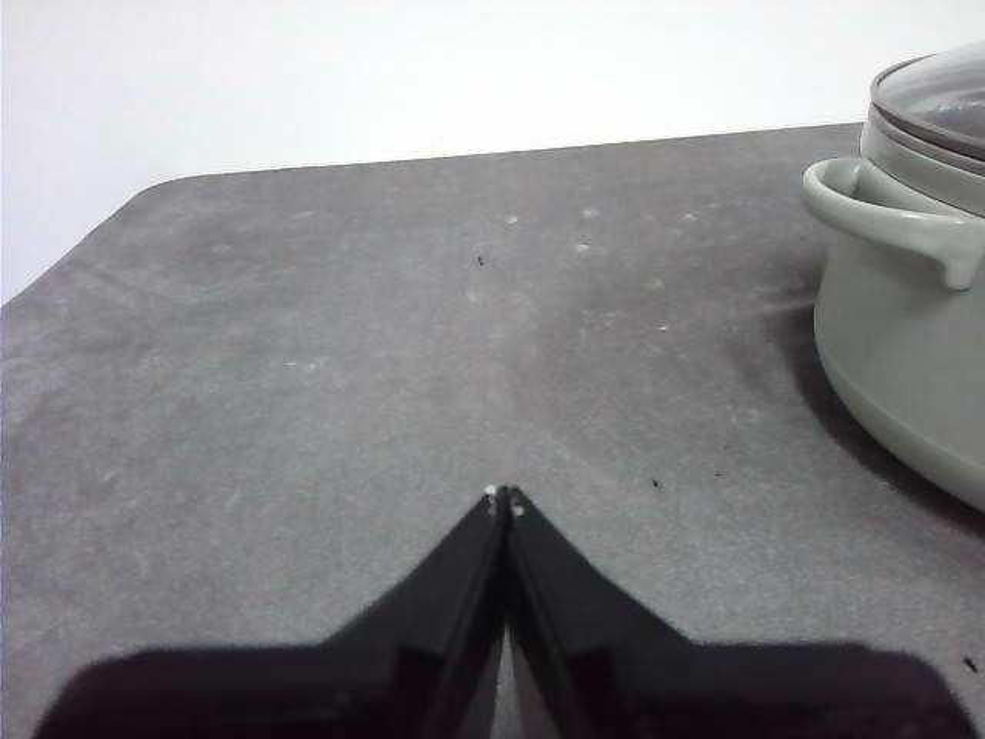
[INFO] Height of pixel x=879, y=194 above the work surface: 115 millimetres
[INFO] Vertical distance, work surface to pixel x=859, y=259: 86 millimetres
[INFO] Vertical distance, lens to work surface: 213 millimetres
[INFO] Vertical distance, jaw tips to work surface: 118 millimetres
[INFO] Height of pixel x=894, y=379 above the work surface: 53 millimetres
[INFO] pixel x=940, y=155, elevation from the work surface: 134 millimetres
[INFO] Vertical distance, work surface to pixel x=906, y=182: 122 millimetres
